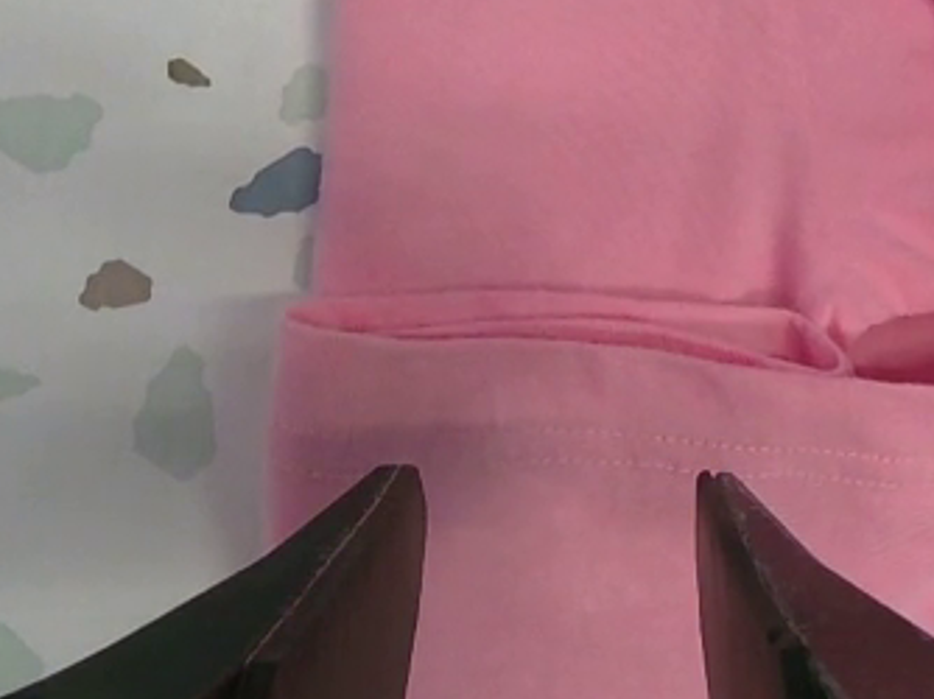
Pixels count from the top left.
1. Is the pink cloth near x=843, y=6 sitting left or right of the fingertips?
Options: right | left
right
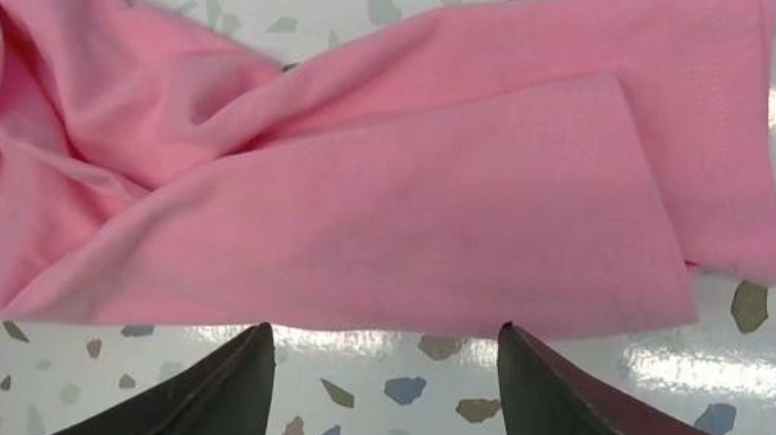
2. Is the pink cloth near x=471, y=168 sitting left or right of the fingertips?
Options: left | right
right
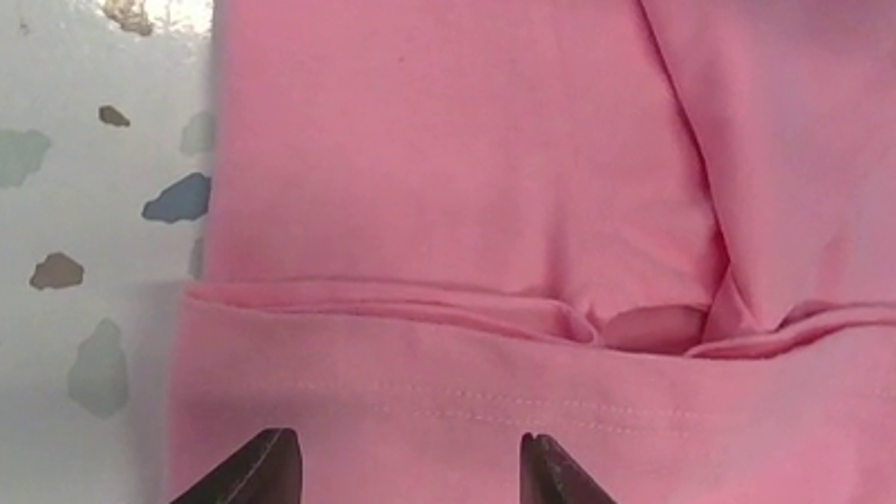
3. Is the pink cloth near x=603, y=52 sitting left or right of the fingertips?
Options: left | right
right
